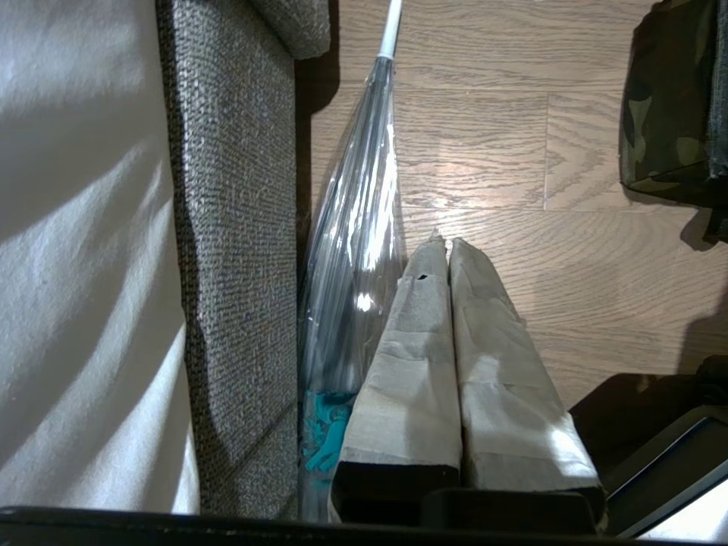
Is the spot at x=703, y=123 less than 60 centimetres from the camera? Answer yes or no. Yes.
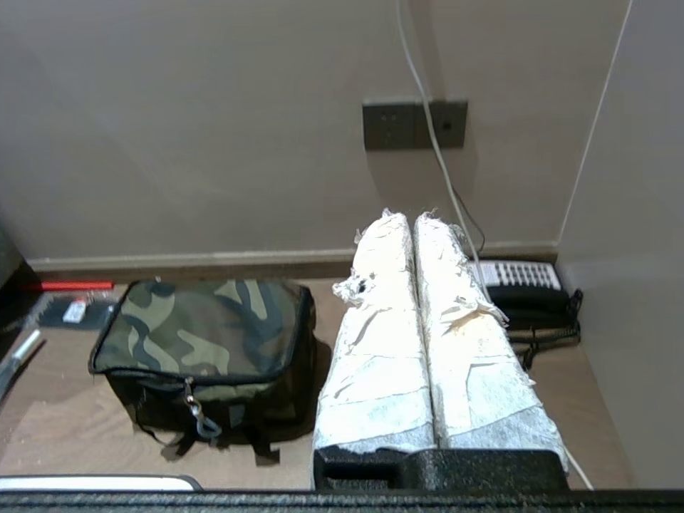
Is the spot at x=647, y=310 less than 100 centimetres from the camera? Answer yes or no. Yes.
